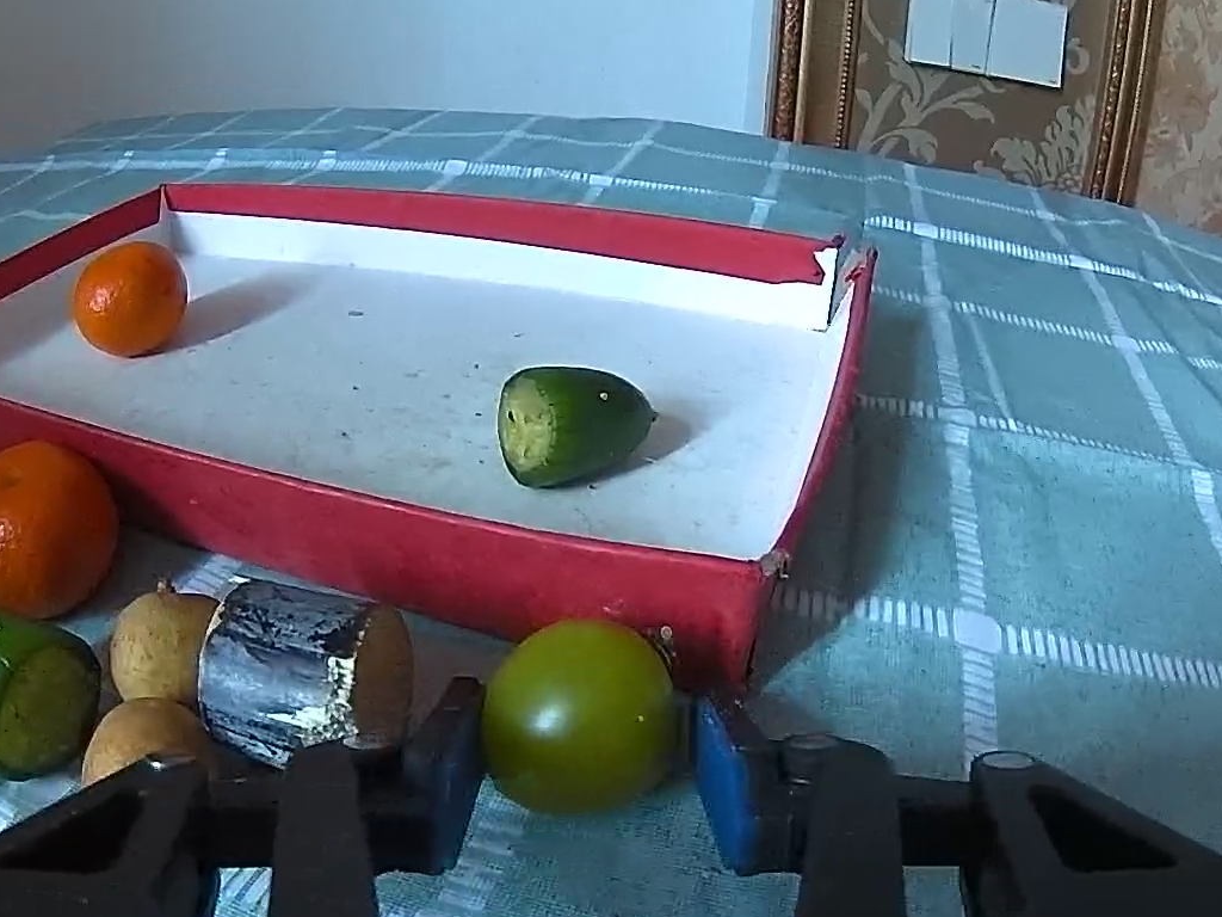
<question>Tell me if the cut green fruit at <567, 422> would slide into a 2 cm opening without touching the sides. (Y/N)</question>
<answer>N</answer>
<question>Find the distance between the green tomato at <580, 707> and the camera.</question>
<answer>12.2 cm</answer>
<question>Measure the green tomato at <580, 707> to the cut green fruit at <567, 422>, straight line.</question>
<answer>11.0 cm</answer>
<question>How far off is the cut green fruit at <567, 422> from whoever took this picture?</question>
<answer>22.2 cm</answer>
